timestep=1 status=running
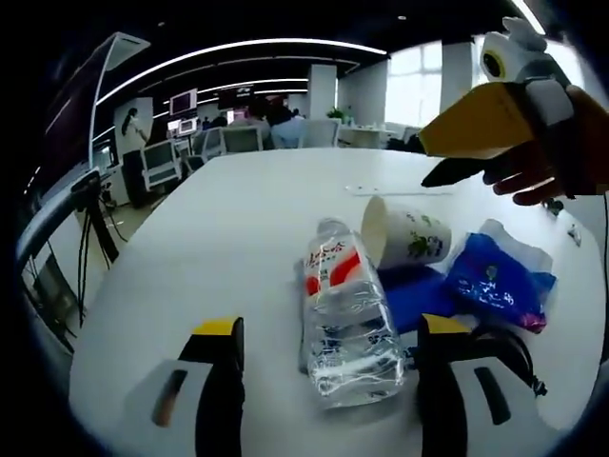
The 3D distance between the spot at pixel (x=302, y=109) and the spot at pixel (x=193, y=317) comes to 248 inches.
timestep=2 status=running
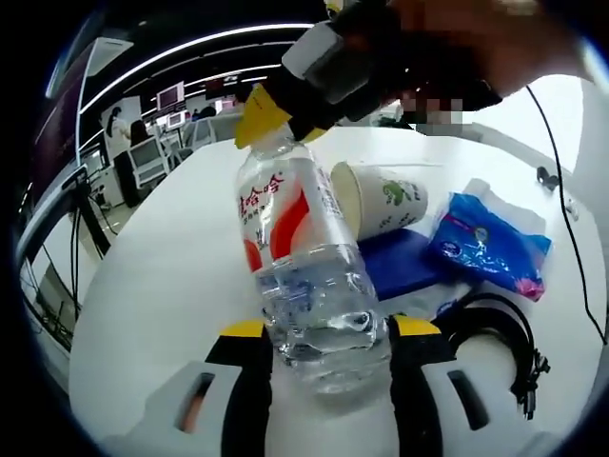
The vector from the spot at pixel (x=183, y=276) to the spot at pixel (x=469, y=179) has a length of 22 inches.
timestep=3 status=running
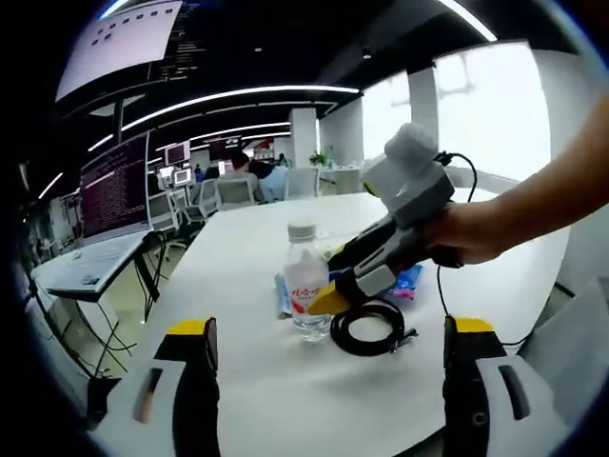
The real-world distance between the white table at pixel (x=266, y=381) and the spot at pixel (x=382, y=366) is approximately 6 inches.
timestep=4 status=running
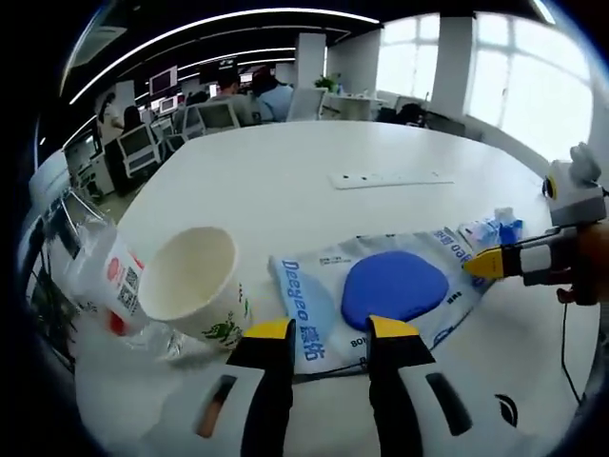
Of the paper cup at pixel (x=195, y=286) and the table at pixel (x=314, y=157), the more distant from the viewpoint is the table.
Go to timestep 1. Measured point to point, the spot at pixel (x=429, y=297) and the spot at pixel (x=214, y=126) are 110 inches apart.
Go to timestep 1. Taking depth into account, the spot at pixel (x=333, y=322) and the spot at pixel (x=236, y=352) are 2 inches apart.
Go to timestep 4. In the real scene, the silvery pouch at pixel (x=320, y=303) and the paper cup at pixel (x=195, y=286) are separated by 4 inches, point to point.
